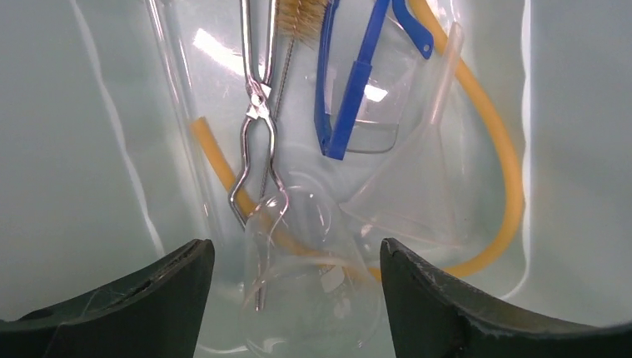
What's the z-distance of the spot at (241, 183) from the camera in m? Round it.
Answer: 0.20
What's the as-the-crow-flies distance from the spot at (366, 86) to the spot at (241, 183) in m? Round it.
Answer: 0.09
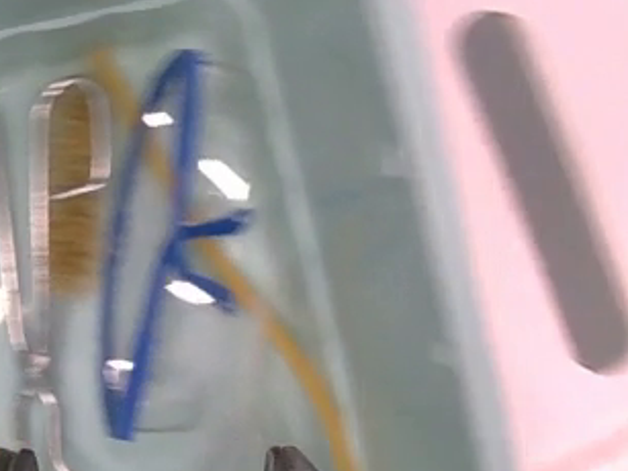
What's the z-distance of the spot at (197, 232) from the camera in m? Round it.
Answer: 0.38
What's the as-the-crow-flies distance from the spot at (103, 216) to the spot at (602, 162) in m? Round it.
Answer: 0.23
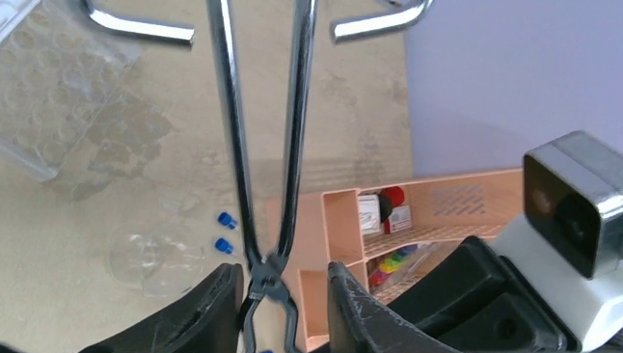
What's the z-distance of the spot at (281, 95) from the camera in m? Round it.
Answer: 0.53
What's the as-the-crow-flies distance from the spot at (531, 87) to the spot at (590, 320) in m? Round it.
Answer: 0.59
